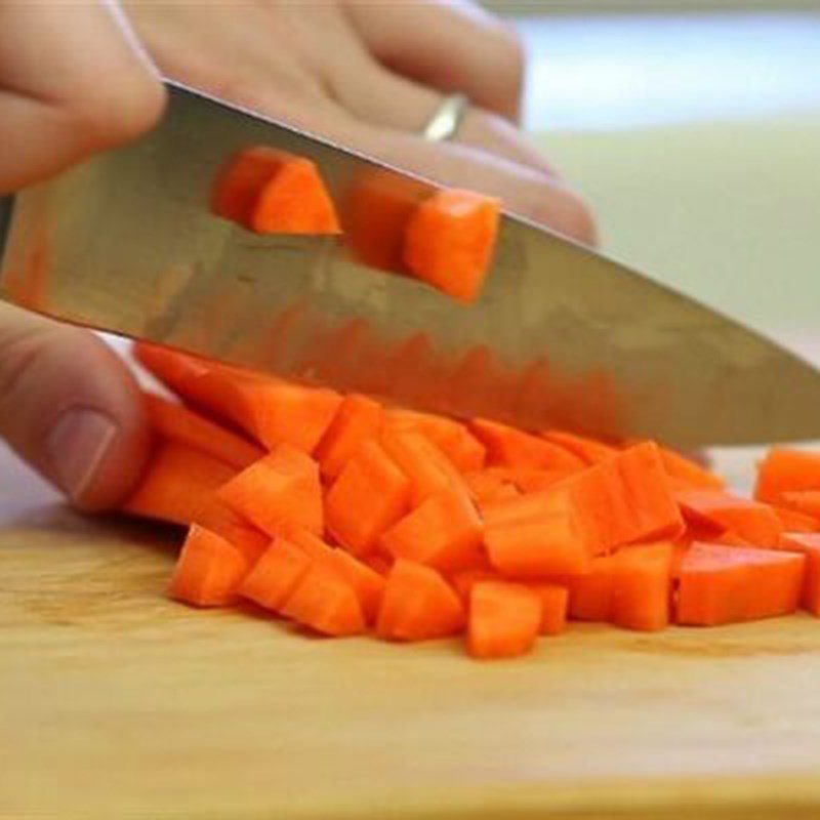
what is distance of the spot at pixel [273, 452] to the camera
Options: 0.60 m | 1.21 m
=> 0.60 m
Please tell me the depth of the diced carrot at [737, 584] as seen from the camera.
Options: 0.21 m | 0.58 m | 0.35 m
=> 0.58 m
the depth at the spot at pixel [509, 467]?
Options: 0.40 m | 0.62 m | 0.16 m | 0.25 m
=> 0.62 m
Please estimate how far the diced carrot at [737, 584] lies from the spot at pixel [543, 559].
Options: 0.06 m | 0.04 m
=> 0.04 m
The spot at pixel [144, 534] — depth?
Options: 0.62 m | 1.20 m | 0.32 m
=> 0.62 m
